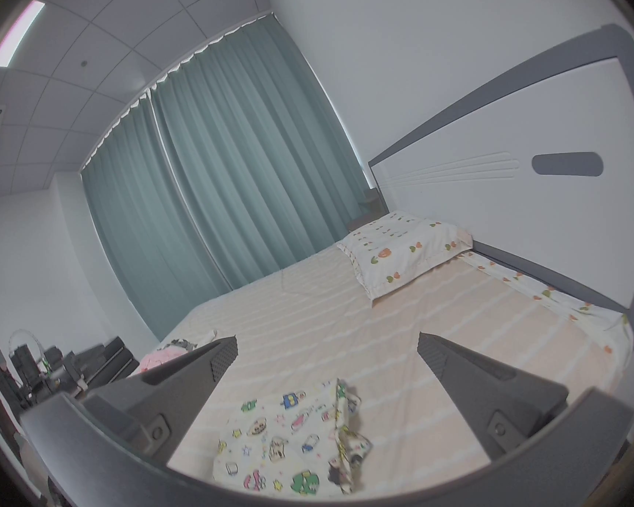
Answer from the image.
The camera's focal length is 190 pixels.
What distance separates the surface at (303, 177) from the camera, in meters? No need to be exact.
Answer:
1.61 m.
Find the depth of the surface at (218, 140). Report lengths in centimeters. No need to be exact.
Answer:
148 cm.
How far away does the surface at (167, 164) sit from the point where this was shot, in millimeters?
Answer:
1537 mm.
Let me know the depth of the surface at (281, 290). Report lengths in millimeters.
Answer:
1081 mm.
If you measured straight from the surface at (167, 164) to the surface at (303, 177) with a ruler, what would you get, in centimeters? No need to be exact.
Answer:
144 cm.
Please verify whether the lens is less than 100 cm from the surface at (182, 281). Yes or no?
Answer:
No.
